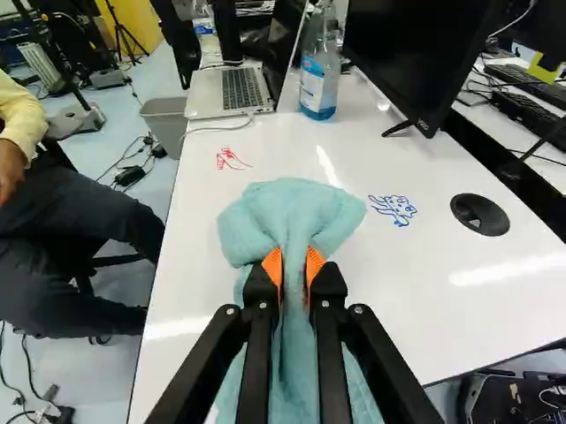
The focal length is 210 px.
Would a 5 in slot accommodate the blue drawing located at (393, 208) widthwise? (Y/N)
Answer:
Y
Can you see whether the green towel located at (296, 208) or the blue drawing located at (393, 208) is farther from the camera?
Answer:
blue drawing
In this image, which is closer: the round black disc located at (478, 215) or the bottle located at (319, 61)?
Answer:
round black disc
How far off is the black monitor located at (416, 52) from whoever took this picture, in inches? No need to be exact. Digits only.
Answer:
16
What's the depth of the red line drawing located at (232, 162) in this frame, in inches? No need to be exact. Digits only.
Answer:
17
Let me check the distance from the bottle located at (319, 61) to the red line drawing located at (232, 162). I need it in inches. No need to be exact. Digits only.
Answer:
11
